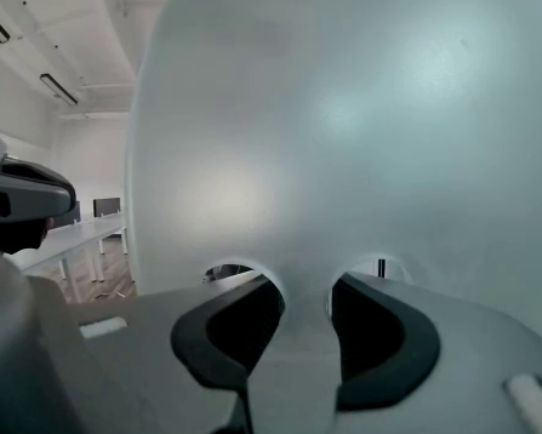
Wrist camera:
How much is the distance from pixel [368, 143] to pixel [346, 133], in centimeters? Approximately 1.4 cm.
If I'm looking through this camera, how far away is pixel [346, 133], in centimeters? Approximately 9.3 cm.
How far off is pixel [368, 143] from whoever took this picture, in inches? Approximately 3.6 in.
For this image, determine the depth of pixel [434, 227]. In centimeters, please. Approximately 8.9 cm.
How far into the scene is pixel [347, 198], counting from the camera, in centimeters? Approximately 9.8 cm.
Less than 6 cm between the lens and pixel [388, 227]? No.
